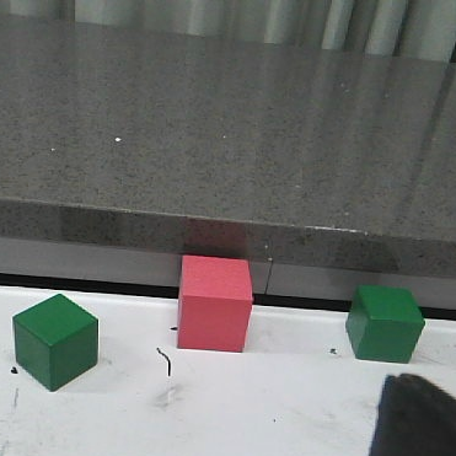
Looking through the camera, how would the pink cube @ [214, 304] have to move, left/right, up/down and forward/back, to end up at the green cube @ [55, 334]? Left 12.2 cm, then down 2.1 cm, then back 4.3 cm
Is the green cube @ [55, 334] broader than 20 cm? No
Is the pink cube @ [214, 304] small enough across to fit between gripper fingers set to 9 cm? Yes
